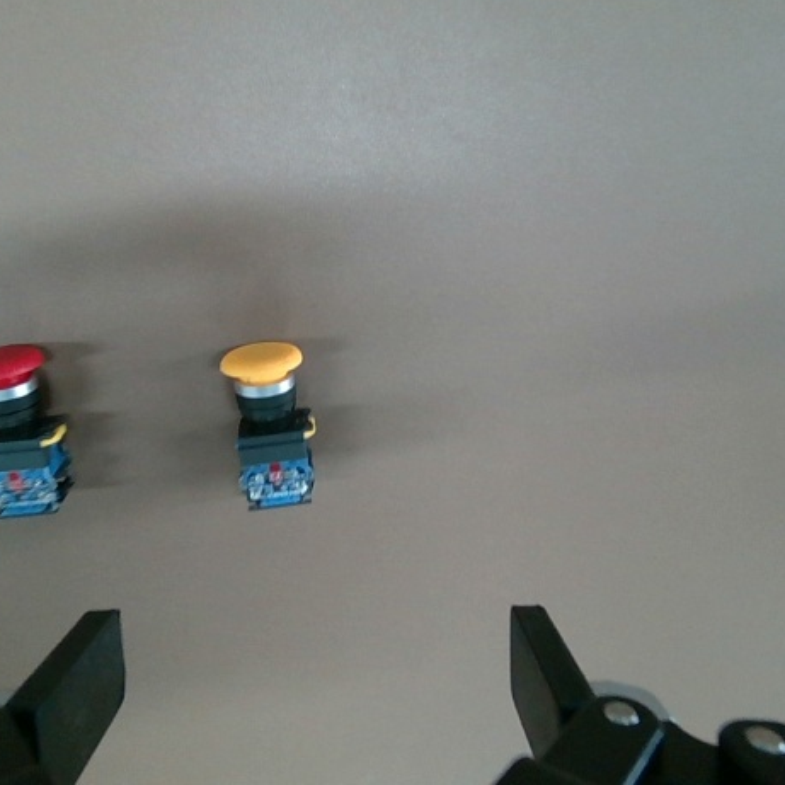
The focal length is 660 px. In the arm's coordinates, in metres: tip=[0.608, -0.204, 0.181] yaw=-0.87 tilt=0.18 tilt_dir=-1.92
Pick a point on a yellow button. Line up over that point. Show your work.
Yellow button: at (268, 419)
Going straight down, the gripper lands at: (301, 396)
Offset right in the image: about -0.017 m
Offset up in the image: about -0.003 m
Image right, in the arm's axes = (cos(yaw), sin(yaw)) = (cos(-0.87), sin(-0.87)) = (0.645, -0.764)
Image up, in the arm's axes = (-sin(yaw), cos(yaw)) = (0.764, 0.645)
Move = offset right * image right + offset up * image up = -0.017 * (0.645, -0.764) + (-0.003) * (0.764, 0.645) = (-0.013, 0.011) m
Target = tip + move = (0.608, -0.204) + (-0.013, 0.011) = (0.595, -0.193) m
Length of the move = sqrt((-0.013)^2 + 0.011^2) = 0.017 m
Lined up to begin with (within 0.02 m)? 0.017 < 0.02, so yes
